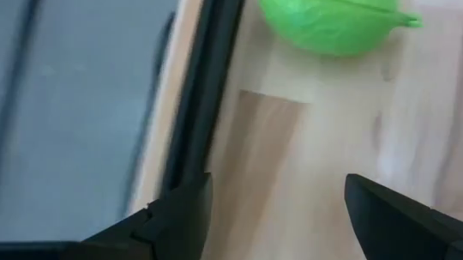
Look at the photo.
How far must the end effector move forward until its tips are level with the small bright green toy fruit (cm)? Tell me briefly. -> It's 4.3 centimetres.
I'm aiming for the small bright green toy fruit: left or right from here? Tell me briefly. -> Right!
